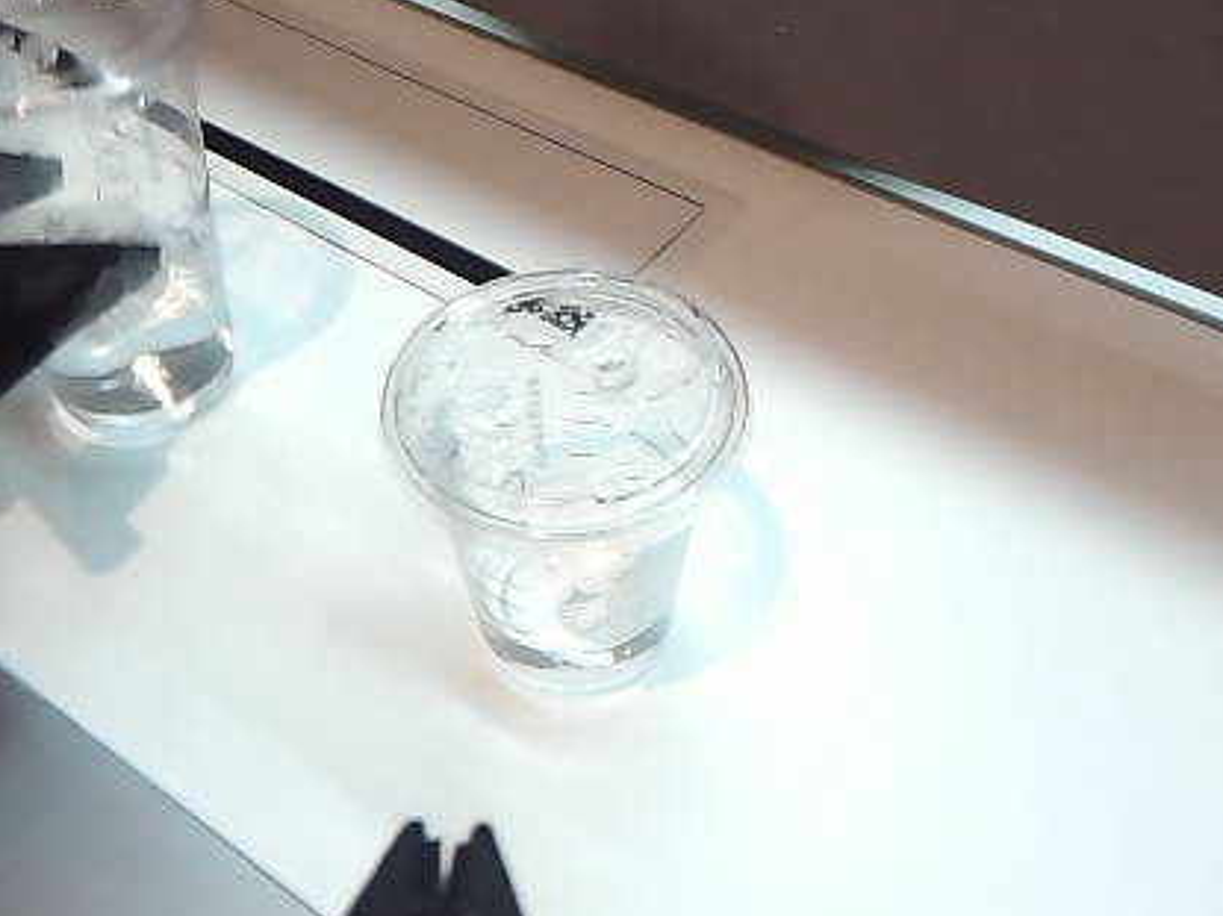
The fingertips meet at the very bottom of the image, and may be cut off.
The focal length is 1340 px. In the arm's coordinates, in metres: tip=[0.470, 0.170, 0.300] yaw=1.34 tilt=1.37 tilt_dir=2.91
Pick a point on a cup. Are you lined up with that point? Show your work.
Cup: pixel (107, 222)
Where the gripper would land if lowered vertically: below the picture
Gap right in the picture: about -0.140 m
Gap up in the picture: about 0.280 m
Picture right, in the arm's axes = (cos(yaw), sin(yaw)) = (cos(1.34), sin(1.34)) = (0.229, 0.973)
Picture up, in the arm's axes = (-sin(yaw), cos(yaw)) = (-0.973, 0.229)
Move = gap right * picture right + gap up * picture up = -0.140 * (0.229, 0.973) + 0.280 * (-0.973, 0.229) = (-0.304, -0.072) m
Goal = tip + move = (0.470, 0.170) + (-0.304, -0.072) = (0.166, 0.098) m
Length of the move = sqrt((-0.304)^2 + (-0.072)^2) = 0.312 m
Lined up (within 0.02 m)? 0.312 >= 0.02, so no
